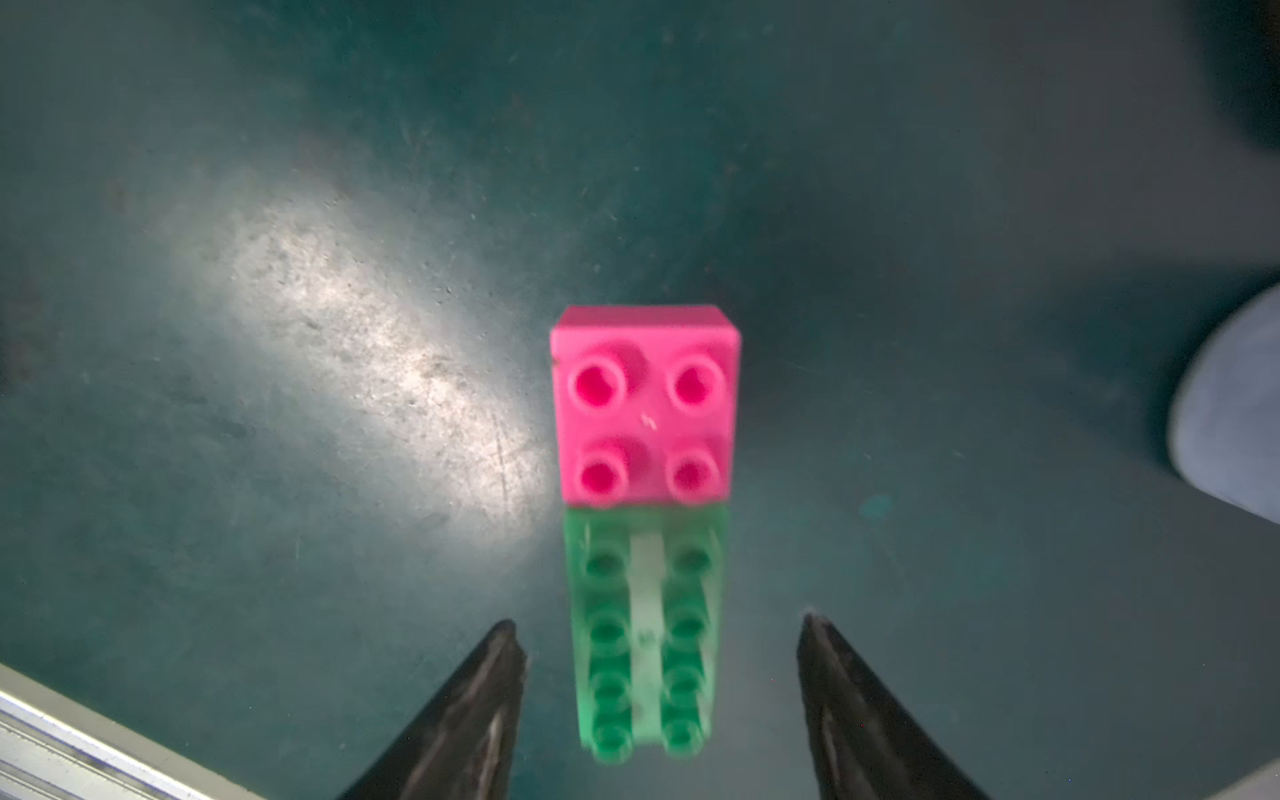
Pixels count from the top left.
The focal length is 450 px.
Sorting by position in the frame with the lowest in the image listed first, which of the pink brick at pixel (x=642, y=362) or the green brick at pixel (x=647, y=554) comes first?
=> the green brick
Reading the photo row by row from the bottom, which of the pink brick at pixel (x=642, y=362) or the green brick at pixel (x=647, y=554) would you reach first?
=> the green brick
